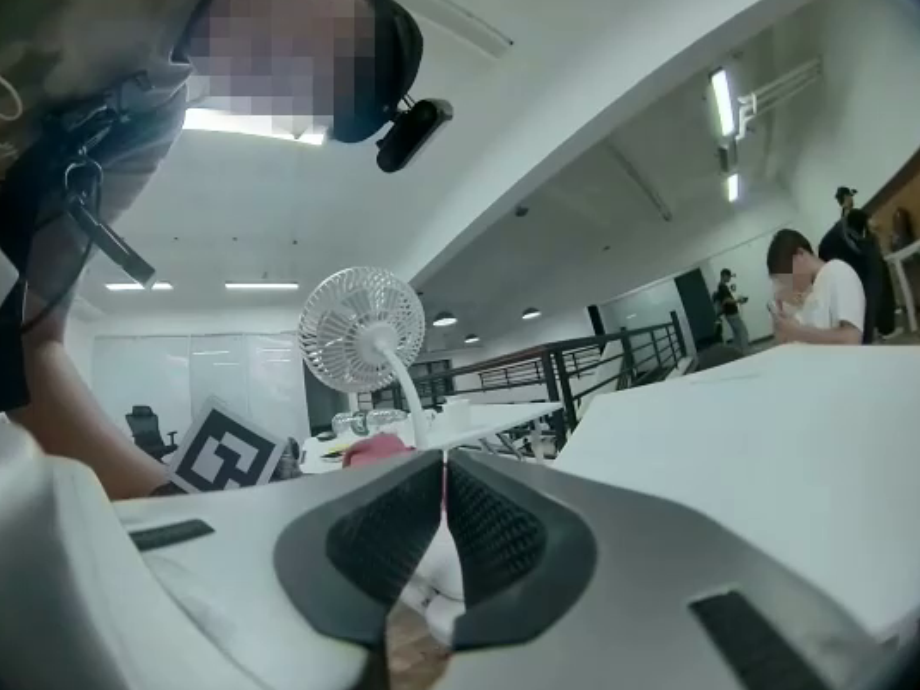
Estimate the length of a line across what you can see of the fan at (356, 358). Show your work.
Real size ≈ 12.8 cm
Endpoints: (305, 360), (415, 357)
Size in pixels = √((415 - 305)² + (360 - 357)²) = 110 px
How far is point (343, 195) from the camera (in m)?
3.280
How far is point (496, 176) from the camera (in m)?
1.820
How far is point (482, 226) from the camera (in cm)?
212.7
